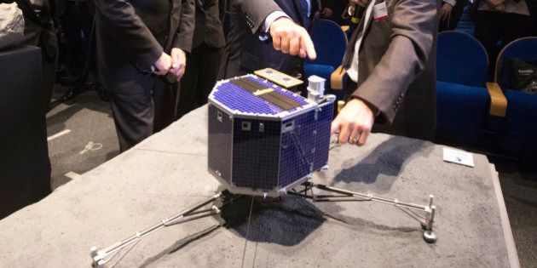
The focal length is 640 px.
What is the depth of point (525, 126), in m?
3.326
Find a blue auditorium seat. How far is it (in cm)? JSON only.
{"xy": [461, 88], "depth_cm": 346.6}
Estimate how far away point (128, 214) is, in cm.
180.7
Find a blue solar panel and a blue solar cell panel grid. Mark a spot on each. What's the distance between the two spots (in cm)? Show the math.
Blue solar panel: pixel (265, 137), depth ~ 161.3 cm
Blue solar cell panel grid: pixel (251, 99), depth ~ 167.1 cm
Difference across the image ~ 10.5 cm
Depth difference = 167.1 - 161.3 = 5.8 cm
Total distance = sqrt(difference across the image**2 + depth difference**2) = sqrt(10.5**2 + 5.8**2) = 12.0 cm
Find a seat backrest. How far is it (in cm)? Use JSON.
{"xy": [461, 59], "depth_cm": 360.2}
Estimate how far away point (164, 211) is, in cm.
183.1
